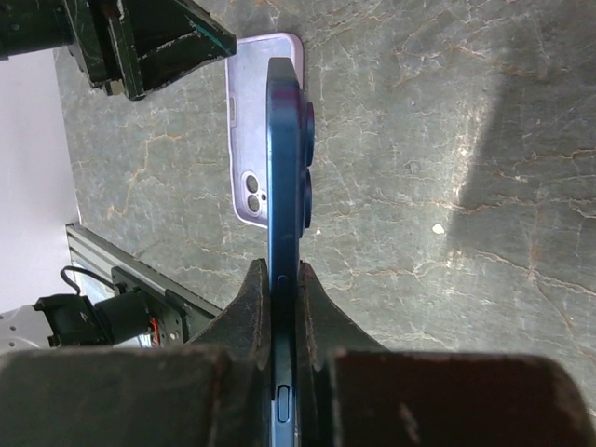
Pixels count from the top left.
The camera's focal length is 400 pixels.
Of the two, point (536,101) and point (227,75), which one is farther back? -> Point (227,75), it's more distant.
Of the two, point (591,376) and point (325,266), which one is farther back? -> Point (325,266), it's more distant.
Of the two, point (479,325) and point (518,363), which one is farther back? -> Point (479,325), it's more distant.
